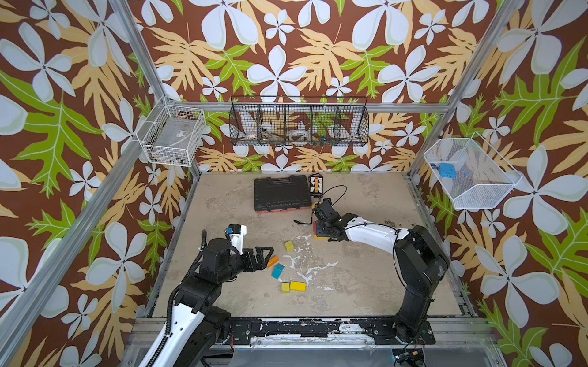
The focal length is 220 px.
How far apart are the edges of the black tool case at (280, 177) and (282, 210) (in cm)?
21.0
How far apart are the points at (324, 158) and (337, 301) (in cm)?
69.7
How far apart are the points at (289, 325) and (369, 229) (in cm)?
45.3
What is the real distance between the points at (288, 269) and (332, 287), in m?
0.180
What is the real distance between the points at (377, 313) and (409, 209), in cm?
52.3
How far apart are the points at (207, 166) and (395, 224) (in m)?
1.010
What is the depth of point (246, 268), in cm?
66.1
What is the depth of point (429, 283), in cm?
48.2
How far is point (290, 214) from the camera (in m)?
1.052
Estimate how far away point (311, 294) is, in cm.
83.9
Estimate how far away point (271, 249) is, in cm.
70.6
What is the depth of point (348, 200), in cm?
111.3
